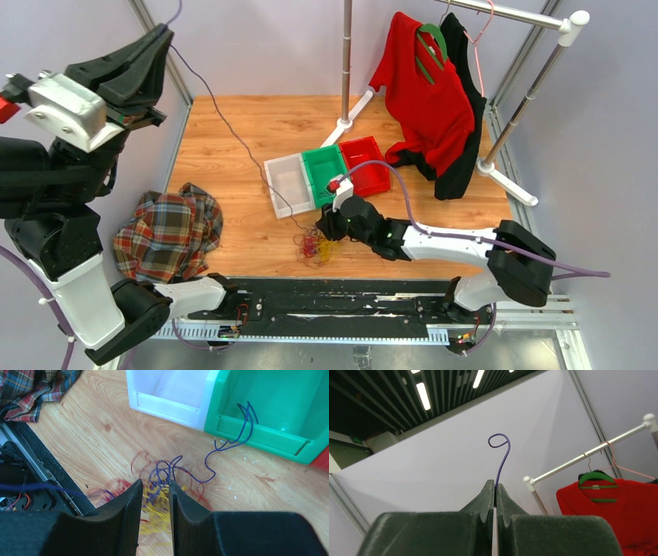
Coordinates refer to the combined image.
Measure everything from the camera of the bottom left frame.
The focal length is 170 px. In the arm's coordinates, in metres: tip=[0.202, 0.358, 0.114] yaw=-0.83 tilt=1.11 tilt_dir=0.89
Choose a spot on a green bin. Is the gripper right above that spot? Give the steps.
Green bin: at (271, 405)
Spot straight below the gripper: (178, 489)
Offset right in the picture ≈ 0.131 m
Offset up in the picture ≈ 0.112 m
Picture right, in the arm's axes = (cos(yaw), sin(yaw)) = (cos(-0.83), sin(-0.83)) = (0.675, -0.738)
Picture up, in the arm's axes = (-sin(yaw), cos(yaw)) = (0.738, 0.675)
Move = offset right · picture right + offset up · picture up = 0.131 · (0.675, -0.738) + 0.112 · (0.738, 0.675) = (0.171, -0.021) m
Goal = tip + move = (0.202, 0.358) + (0.171, -0.021) = (0.373, 0.337) m
Length of the move = √(0.171² + (-0.021)²) = 0.172 m
Lined up (within 0.02 m)? 0.172 ≥ 0.02, so no
